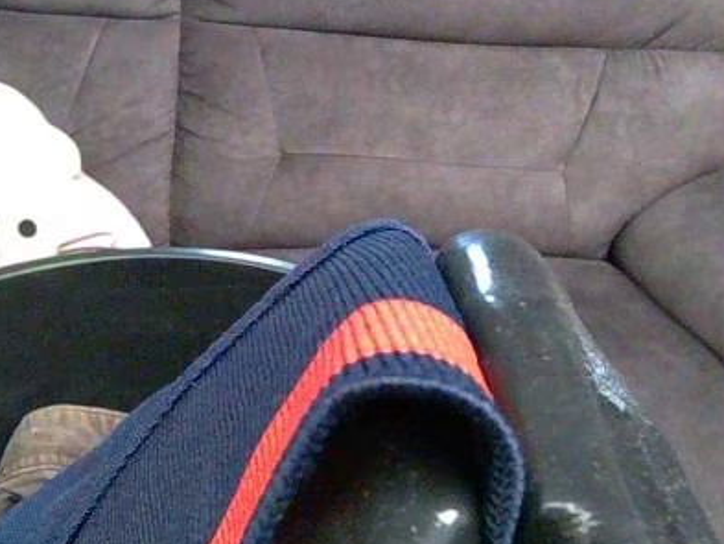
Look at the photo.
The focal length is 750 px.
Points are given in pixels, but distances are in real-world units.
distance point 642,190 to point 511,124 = 23 centimetres
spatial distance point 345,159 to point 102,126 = 33 centimetres
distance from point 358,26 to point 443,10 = 12 centimetres
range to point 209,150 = 102 centimetres
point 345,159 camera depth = 104 centimetres
